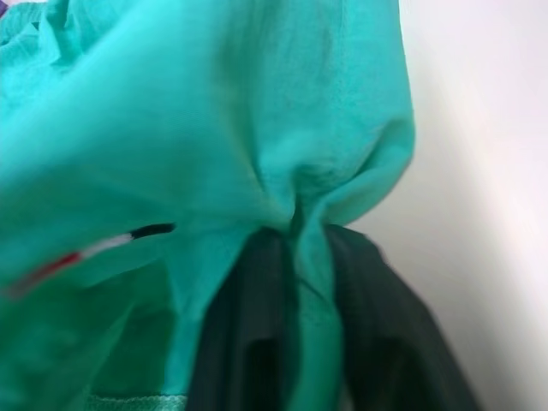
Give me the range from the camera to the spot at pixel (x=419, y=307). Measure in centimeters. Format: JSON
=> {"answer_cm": 6.5}
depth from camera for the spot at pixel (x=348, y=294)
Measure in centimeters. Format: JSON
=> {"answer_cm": 6.7}
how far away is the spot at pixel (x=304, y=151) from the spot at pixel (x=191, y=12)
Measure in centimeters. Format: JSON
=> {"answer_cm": 4.0}
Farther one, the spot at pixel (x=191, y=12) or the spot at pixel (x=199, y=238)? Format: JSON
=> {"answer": "spot at pixel (x=199, y=238)"}
